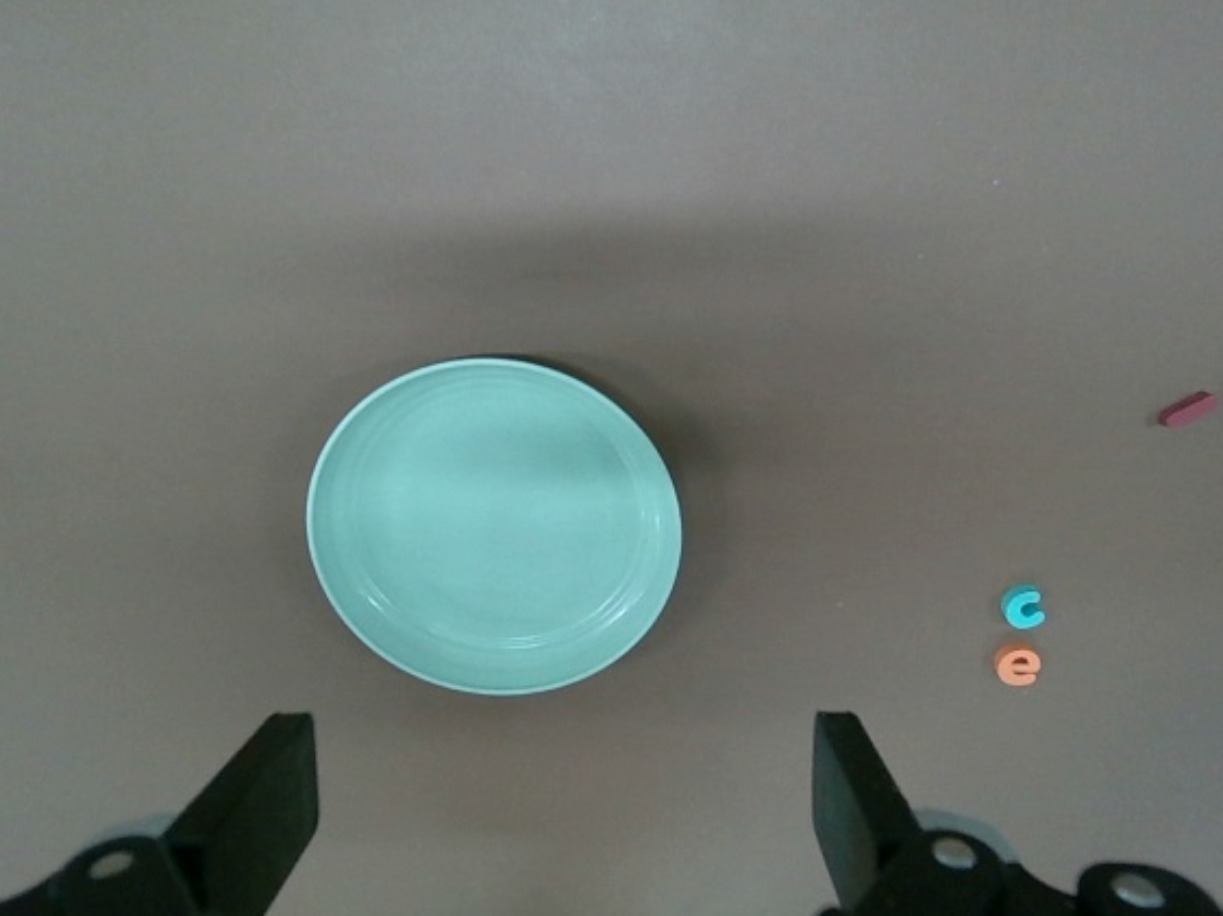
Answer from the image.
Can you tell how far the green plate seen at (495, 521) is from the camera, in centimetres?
About 46.7 cm

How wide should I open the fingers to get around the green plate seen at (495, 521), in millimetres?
About 197 mm

